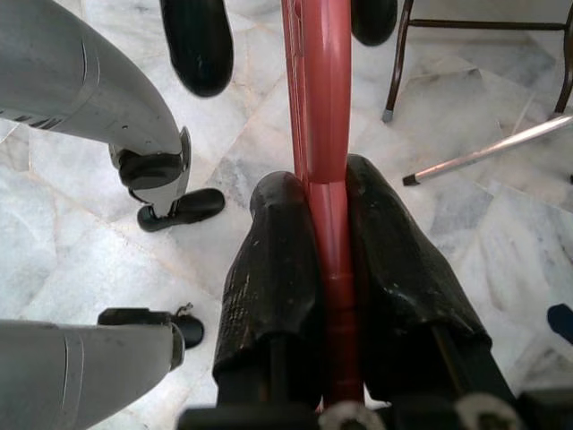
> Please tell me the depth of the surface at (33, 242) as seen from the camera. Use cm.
about 76.0 cm
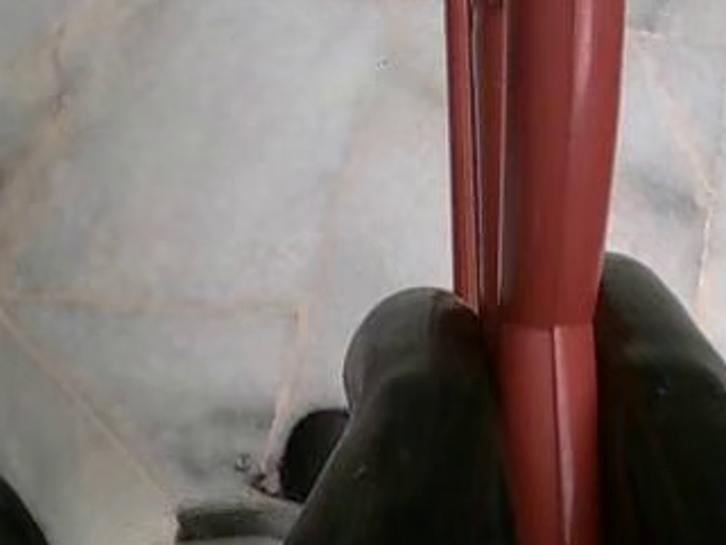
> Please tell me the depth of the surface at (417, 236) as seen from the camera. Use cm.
about 64.0 cm
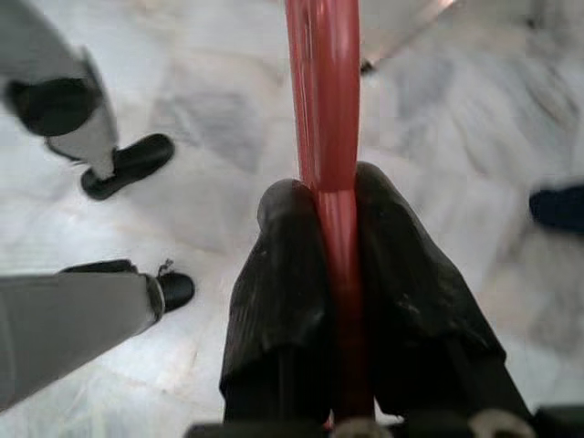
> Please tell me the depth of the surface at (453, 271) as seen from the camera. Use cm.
about 6.2 cm
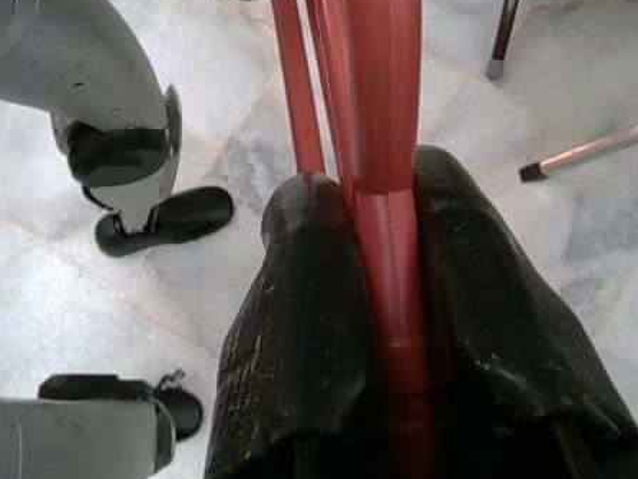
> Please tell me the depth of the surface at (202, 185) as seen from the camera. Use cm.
about 79.6 cm
